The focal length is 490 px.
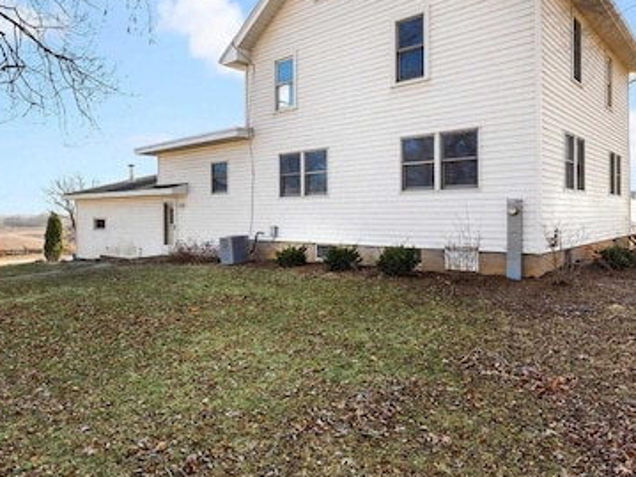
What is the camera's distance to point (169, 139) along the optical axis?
15.9 metres

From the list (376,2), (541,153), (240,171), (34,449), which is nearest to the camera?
(34,449)

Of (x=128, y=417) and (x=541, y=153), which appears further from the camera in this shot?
(x=541, y=153)

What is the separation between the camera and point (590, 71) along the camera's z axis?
41.1ft

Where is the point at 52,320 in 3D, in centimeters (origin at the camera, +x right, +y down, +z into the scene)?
(-405, 121, 724)

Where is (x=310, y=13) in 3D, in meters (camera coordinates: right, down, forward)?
(-0.22, -6.18, 12.81)

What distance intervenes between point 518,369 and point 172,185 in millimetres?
13559

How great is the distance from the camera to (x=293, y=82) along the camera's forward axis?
1324 centimetres

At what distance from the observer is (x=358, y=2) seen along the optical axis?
38.7 feet

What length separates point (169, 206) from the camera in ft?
54.6

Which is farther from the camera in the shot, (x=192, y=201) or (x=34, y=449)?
(x=192, y=201)

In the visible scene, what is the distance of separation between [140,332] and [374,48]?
8.57 m

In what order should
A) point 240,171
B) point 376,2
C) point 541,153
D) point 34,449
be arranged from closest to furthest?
point 34,449, point 541,153, point 376,2, point 240,171

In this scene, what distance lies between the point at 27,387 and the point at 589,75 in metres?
13.5

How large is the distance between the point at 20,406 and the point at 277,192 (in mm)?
9871

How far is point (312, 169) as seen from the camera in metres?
12.9

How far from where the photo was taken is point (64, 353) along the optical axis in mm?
5696

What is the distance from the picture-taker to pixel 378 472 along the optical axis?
3364 millimetres

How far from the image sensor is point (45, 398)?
447 cm

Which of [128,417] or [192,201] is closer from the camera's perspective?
[128,417]

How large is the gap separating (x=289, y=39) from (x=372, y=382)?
11080 mm

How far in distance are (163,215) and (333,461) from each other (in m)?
14.6

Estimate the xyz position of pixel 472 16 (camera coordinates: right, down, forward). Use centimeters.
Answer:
(319, -466, 1001)
